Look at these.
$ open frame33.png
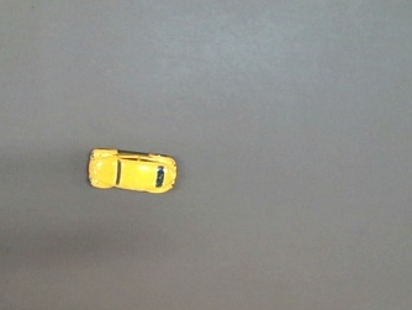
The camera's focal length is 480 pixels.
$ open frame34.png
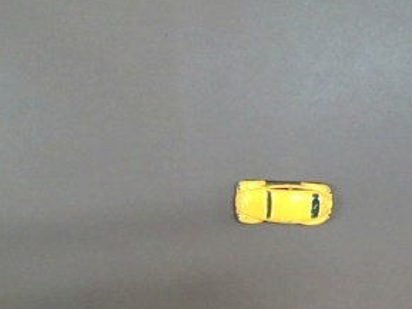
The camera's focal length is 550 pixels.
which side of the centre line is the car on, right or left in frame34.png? right
